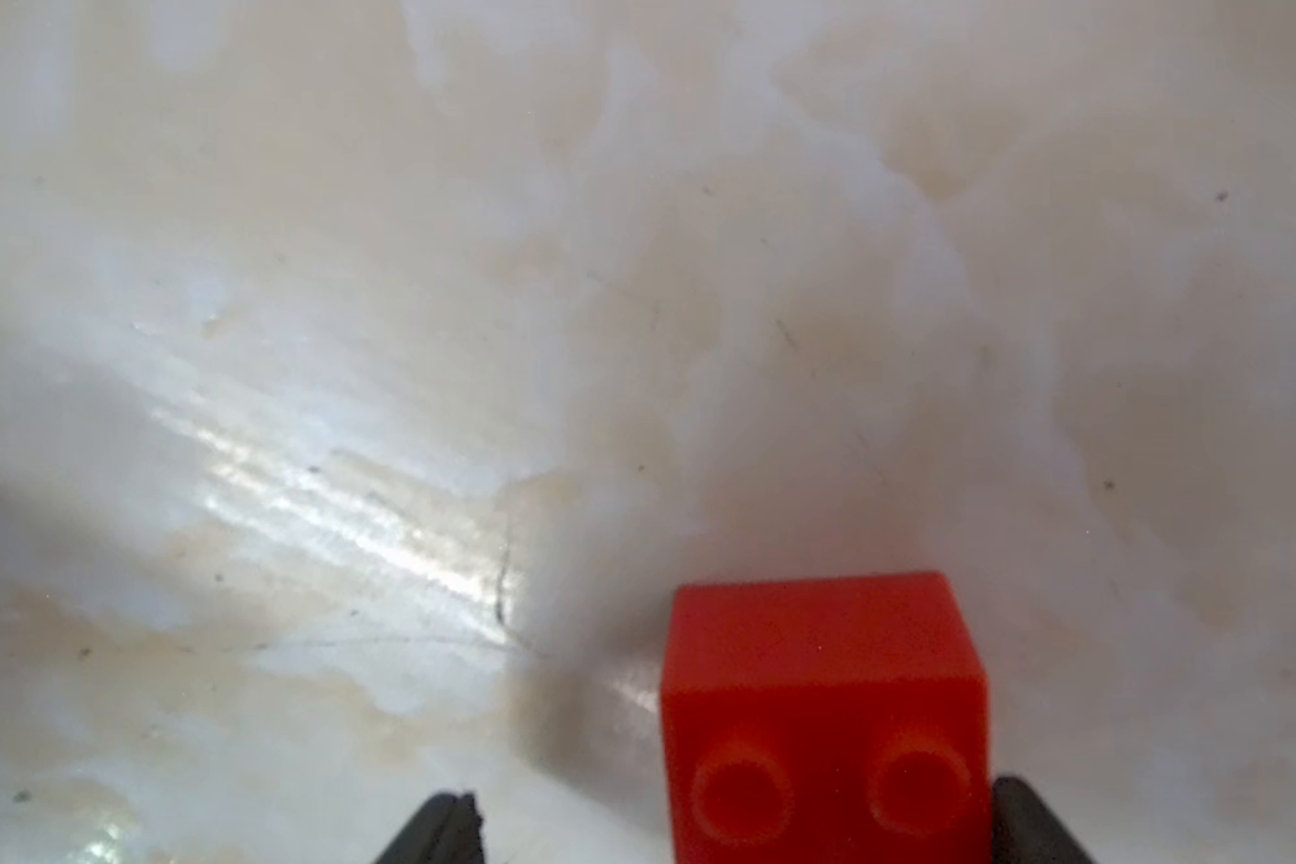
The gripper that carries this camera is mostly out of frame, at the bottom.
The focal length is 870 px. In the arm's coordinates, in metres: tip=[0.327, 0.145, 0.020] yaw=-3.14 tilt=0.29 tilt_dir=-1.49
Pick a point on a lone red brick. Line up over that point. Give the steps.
Lone red brick: pixel (829, 780)
Going straight down, the gripper lands at: (735, 845)
Offset right in the image: about 0.009 m
Offset up in the image: about 0.013 m
Image right, in the arm's axes = (cos(yaw), sin(yaw)) = (cos(-3.14), sin(-3.14)) = (-1.000, -0.002)
Image up, in the arm's axes = (-sin(yaw), cos(yaw)) = (0.002, -1.000)
Move = offset right * image right + offset up * image up = 0.009 * (-1.000, -0.002) + 0.013 * (0.002, -1.000) = (-0.009, -0.013) m
New position = tip + move = (0.327, 0.145) + (-0.009, -0.013) = (0.318, 0.132) m
Length of the move = sqrt((-0.009)^2 + (-0.013)^2) = 0.016 m
Lined up before moving (within 0.02 m)? 0.016 < 0.02, so yes
